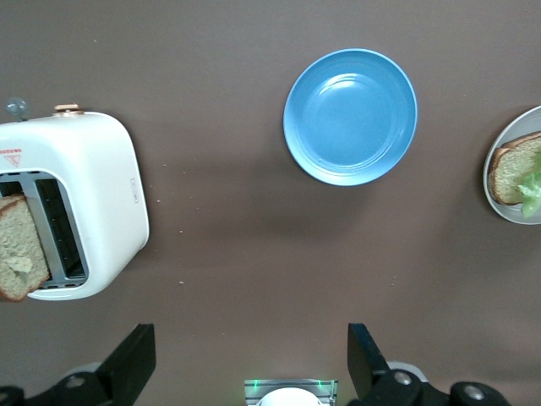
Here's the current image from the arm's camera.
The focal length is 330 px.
With columns numbered from the right edge, is the column shift that would bring the white toaster to the centre positive or negative?
negative

To tow the white toaster toward the nearer side edge of the picture, do you pull it right?
no

